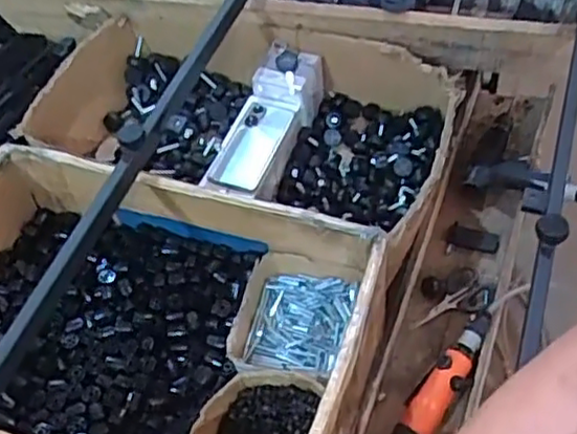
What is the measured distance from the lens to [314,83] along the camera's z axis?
111.4cm

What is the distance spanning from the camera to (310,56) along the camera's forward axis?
1.097m

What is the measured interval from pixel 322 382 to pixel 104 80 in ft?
2.199

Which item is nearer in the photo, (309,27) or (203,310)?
(203,310)

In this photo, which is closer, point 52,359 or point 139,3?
point 52,359

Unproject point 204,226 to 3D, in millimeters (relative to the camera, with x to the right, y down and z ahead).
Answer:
(-109, 13, 932)

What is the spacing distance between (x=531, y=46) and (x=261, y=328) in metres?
0.545

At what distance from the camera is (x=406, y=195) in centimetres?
100.0

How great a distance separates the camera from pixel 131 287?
3.039 ft

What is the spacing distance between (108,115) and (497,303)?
2.313ft

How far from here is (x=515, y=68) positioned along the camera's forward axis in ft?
3.454

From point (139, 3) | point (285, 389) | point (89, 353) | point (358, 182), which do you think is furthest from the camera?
point (139, 3)

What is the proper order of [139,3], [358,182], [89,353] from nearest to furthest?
[89,353]
[358,182]
[139,3]

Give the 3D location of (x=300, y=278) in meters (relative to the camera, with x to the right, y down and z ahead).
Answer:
(0.015, 0.079, 0.914)

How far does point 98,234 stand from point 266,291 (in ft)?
0.797

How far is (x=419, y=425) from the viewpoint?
847 millimetres

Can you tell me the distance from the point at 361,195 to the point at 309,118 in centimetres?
17.6

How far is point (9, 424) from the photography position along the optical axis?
82.9 centimetres

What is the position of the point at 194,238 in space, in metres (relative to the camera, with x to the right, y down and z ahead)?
(-0.125, 0.028, 0.947)

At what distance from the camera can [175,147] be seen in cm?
110.7

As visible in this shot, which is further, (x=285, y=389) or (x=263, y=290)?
(x=263, y=290)

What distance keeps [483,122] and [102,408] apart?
0.761 metres

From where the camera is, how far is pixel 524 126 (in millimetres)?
1137
